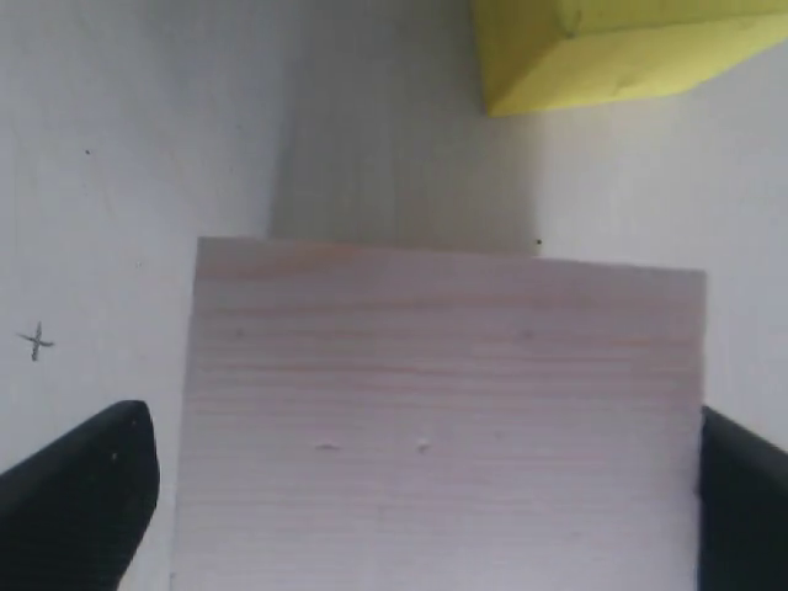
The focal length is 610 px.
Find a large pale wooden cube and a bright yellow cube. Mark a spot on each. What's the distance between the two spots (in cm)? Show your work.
Large pale wooden cube: at (443, 371), depth ≈ 9.7 cm
Bright yellow cube: at (616, 51), depth ≈ 13.0 cm
Gap across the image ≈ 7.4 cm
Depth gap = 13.0 − 9.7 = 3.3 cm
Distance = √(gap across the image² + depth gap²) = √(7.4² + 3.3²) = 8.1 cm
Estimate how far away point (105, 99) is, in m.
0.169
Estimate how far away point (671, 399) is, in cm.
9.8
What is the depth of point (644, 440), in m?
0.098
